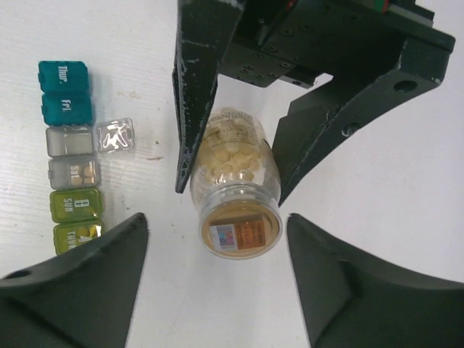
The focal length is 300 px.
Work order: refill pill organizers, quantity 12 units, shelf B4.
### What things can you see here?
There are black gripper parts, a rounded see-through container, a row of small coloured compartments and a small clear piece, all against a pale surface.

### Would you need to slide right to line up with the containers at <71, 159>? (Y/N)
N

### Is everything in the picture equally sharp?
No, the dark fingers near the bottom edge are blurry, while the things further away are clearer.

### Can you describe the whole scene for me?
Black gripper parts reach in from the top around a see-through container with pale contents, above a pale surface. On the left is a row of small compartments in teal, clear grey and green, with a small clear piece next to it. Two blurry dark fingers come in from the bottom of the view.

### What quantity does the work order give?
The work order gives a quantity of 12 units.

